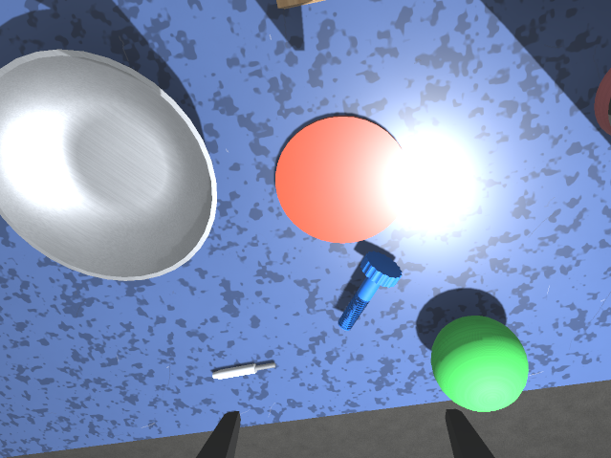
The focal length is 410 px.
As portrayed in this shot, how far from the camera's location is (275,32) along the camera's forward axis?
238mm

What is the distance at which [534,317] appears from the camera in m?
0.314

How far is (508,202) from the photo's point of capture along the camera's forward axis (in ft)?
0.895

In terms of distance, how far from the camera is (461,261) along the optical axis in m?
0.297

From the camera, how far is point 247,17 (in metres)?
0.236

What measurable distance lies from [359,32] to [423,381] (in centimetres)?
28.3

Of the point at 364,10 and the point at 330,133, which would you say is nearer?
the point at 364,10

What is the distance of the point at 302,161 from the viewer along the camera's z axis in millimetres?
268

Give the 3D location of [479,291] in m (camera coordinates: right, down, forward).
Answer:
(0.132, 0.047, 0.307)

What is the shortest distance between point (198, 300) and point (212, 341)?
0.043 meters

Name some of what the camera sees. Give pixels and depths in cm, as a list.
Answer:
- plug [241,370]: 35.6 cm
- coaster [342,179]: 27.1 cm
- ball [479,363]: 26.6 cm
- bolt [376,275]: 27.6 cm
- bowl [93,164]: 28.2 cm

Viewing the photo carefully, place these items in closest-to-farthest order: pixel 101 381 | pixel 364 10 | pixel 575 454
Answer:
pixel 364 10
pixel 101 381
pixel 575 454

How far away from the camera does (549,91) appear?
0.783 ft

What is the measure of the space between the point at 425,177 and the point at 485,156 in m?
0.040

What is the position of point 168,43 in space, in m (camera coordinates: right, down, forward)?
(-0.080, -0.109, 0.246)

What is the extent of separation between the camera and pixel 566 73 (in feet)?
0.765

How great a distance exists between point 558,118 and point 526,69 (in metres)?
0.038

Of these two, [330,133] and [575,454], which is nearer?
[330,133]
